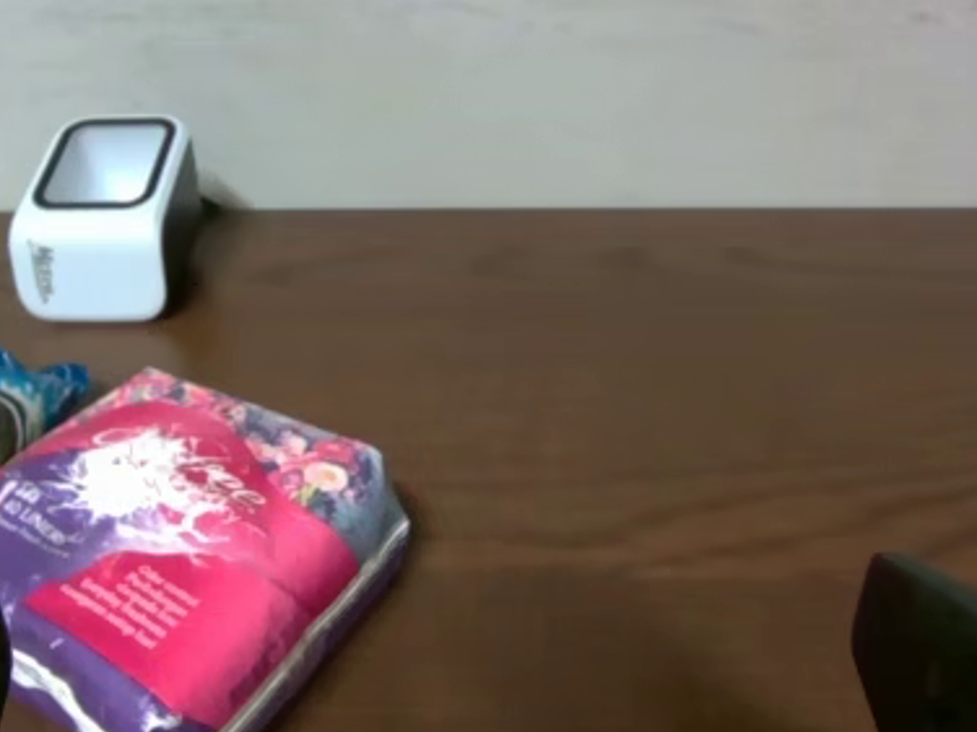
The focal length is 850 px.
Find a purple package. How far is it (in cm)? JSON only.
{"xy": [180, 538], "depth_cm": 25.5}
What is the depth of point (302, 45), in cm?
55.5
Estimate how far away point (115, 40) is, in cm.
56.1
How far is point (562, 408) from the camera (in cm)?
40.1
